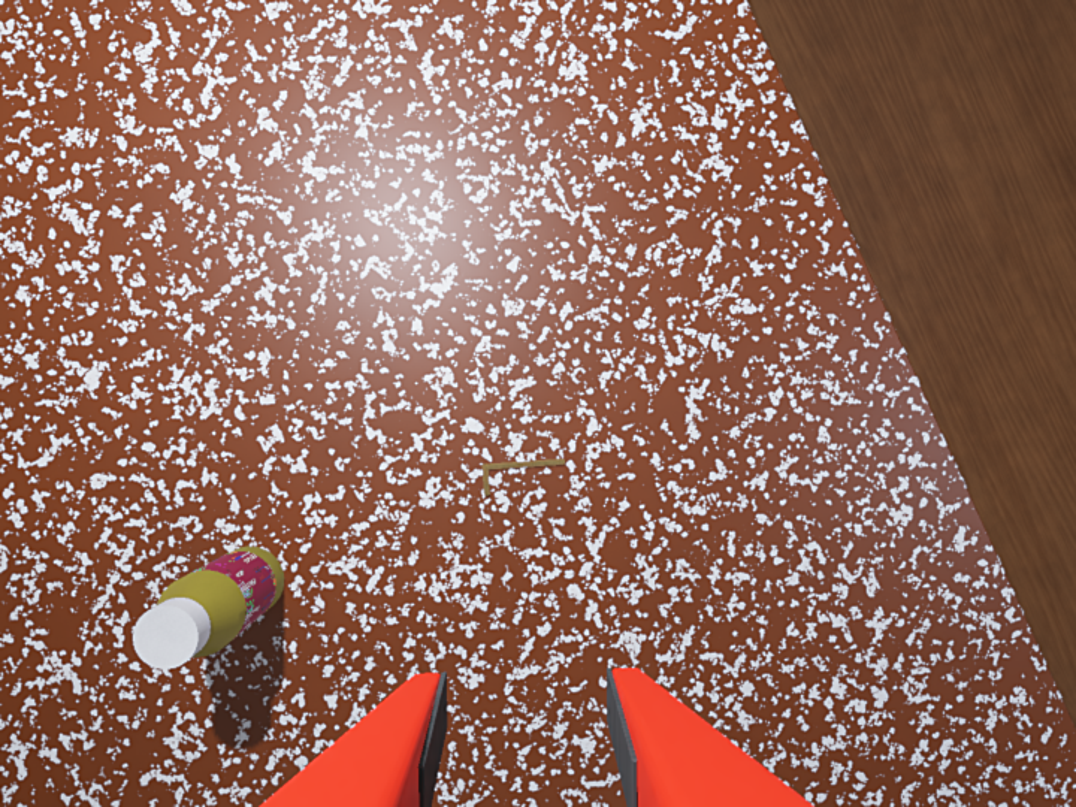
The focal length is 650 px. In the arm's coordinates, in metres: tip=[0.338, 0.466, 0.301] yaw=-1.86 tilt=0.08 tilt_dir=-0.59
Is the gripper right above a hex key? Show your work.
Hex key: at (514, 465)
Spot straight below the gripper: (512, 495)
Offset right in the picture ≈ 0.002 m
Offset up in the picture ≈ 0.019 m
Picture right, in the arm's axes = (cos(yaw), sin(yaw)) = (cos(-1.86), sin(-1.86)) = (-0.285, -0.958)
Picture up, in the arm's axes = (-sin(yaw), cos(yaw)) = (0.958, -0.285)
Move = offset right × picture right + offset up × picture up = 0.002 × (-0.285, -0.958) + 0.019 × (0.958, -0.285) = (0.018, -0.007) m
Target = tip + move = (0.338, 0.466) + (0.018, -0.007) = (0.356, 0.459) m
Length of the move = √(0.018² + (-0.007)²) = 0.019 m
Lined up (within 0.02 m)? 0.019 < 0.02, so yes
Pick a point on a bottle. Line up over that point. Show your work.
Bottle: at (208, 607)
Spot straight below the gripper: (512, 495)
Offset right in the picture ≈ -0.154 m
Offset up in the picture ≈ -0.042 m
Picture right, in the arm's axes = (cos(yaw), sin(yaw)) = (cos(-1.86), sin(-1.86)) = (-0.285, -0.958)
Picture up, in the arm's axes = (-sin(yaw), cos(yaw)) = (0.958, -0.285)
Move = offset right × picture right + offset up × picture up = -0.154 × (-0.285, -0.958) + (-0.042) × (0.958, -0.285) = (0.004, 0.160) m
Target = tip + move = (0.338, 0.466) + (0.004, 0.160) = (0.342, 0.626) m
Length of the move = √(0.004² + 0.160²) = 0.160 m
Lined up before moving (within 0.02 m)? 0.160 ≥ 0.02, so no
